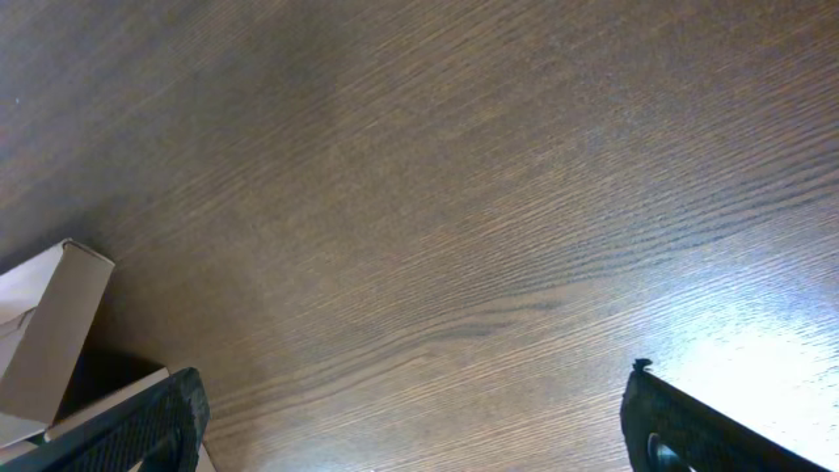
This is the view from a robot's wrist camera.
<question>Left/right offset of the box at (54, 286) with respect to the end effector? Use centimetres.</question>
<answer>Should be 26.7 centimetres to the left.</answer>
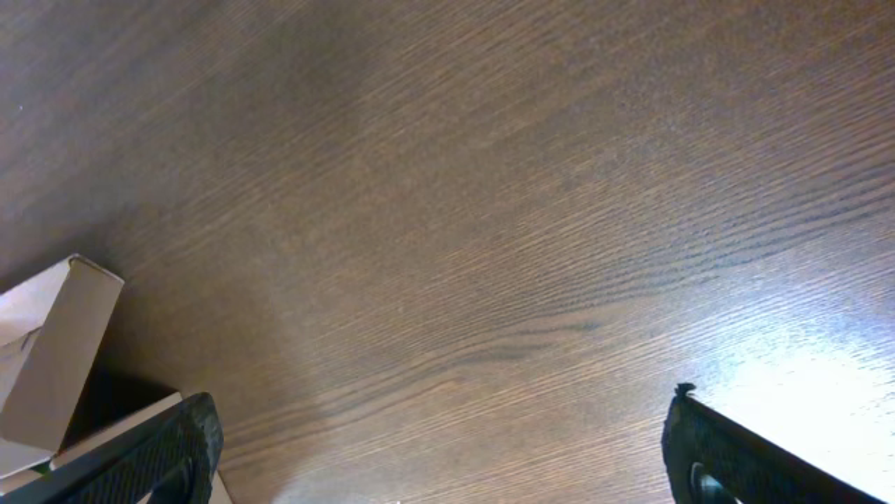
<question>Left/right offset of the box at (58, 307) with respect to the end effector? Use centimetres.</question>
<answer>Should be 26.6 centimetres to the left.</answer>
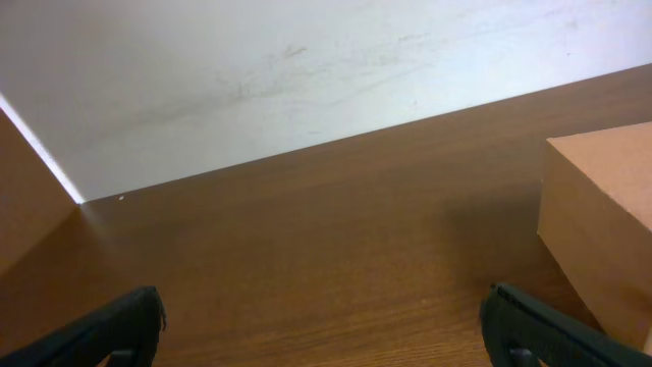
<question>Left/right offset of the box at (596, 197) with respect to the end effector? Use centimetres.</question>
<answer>Should be 17.1 centimetres to the right.</answer>
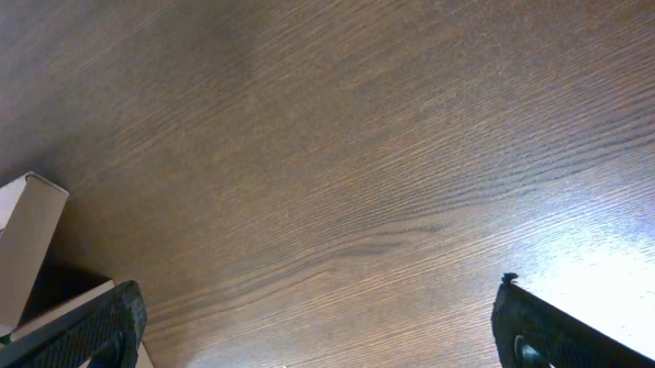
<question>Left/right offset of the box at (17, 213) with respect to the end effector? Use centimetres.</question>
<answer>Should be 26.6 centimetres to the left.</answer>
